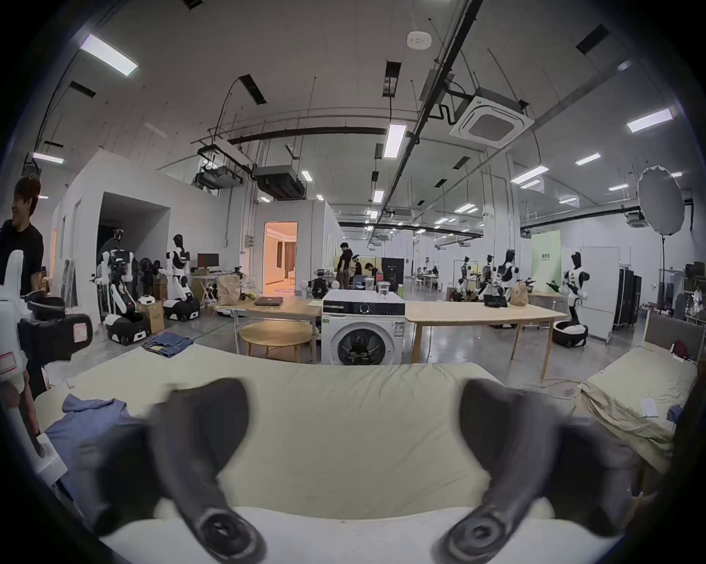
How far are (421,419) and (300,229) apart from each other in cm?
633.5

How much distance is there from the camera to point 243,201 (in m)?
5.477

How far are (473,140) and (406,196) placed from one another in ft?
18.822

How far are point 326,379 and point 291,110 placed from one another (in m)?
6.020

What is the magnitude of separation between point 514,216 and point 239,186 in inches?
337.41

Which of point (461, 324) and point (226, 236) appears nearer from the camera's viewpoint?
point (461, 324)

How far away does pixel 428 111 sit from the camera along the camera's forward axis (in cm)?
248.4

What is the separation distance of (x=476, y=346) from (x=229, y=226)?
681.4cm

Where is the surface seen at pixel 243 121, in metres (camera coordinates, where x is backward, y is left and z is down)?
(-4.011, 2.944, -4.334)

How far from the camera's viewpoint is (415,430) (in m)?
0.547

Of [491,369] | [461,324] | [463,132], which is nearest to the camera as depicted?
[461,324]

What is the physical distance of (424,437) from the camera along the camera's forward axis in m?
0.507

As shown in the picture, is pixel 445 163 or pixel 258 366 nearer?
pixel 258 366

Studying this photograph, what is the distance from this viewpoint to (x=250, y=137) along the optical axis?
10.643 feet

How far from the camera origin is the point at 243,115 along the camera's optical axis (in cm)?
396.7

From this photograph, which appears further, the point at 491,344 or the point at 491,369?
the point at 491,344

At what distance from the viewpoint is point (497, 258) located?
525.2 centimetres

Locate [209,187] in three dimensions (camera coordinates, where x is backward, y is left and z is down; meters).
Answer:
(-4.862, 4.269, -2.839)

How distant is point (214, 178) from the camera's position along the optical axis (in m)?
4.428

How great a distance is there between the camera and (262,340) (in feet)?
5.358

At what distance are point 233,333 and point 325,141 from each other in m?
6.285

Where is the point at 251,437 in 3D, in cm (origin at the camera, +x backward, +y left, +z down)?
(-46.1, 30.3, 46.5)

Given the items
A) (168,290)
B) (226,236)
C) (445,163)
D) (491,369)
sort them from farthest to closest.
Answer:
(445,163), (226,236), (168,290), (491,369)
